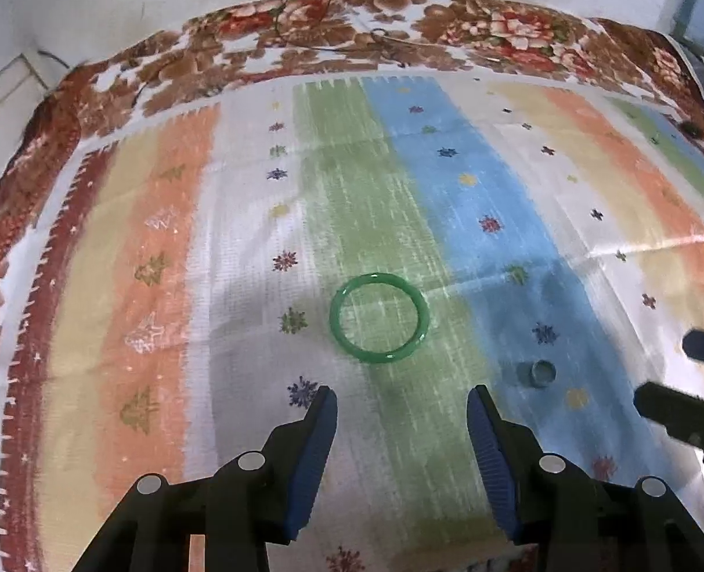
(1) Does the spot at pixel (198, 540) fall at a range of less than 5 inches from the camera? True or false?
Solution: False.
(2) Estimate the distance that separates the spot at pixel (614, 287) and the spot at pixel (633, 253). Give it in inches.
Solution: 2.8 inches.
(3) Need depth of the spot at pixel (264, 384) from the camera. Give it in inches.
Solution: 9.5 inches.
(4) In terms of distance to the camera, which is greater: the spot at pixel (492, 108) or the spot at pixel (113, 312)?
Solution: The spot at pixel (492, 108).
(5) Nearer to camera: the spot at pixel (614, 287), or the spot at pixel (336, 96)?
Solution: The spot at pixel (614, 287).
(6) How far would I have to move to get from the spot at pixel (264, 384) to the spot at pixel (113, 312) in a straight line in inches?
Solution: 6.9 inches.
